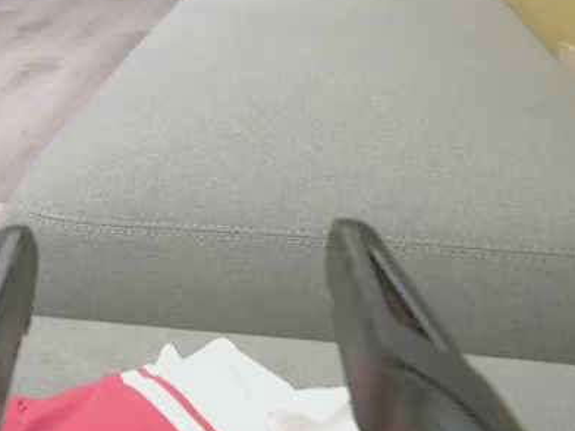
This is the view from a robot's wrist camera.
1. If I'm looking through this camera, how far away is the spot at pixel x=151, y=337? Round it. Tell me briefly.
Estimated at 0.40 metres.
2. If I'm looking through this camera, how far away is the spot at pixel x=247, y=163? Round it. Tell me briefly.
Estimated at 0.60 metres.
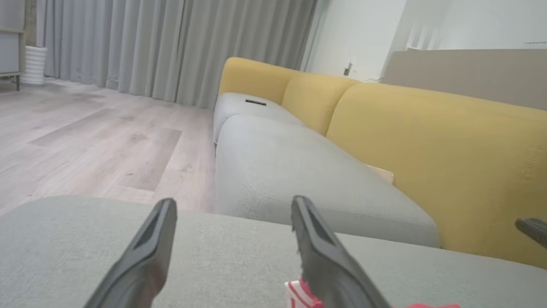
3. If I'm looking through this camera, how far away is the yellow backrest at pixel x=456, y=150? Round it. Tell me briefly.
Estimated at 0.92 metres.
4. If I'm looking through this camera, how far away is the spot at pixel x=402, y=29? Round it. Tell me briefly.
Estimated at 1.97 metres.
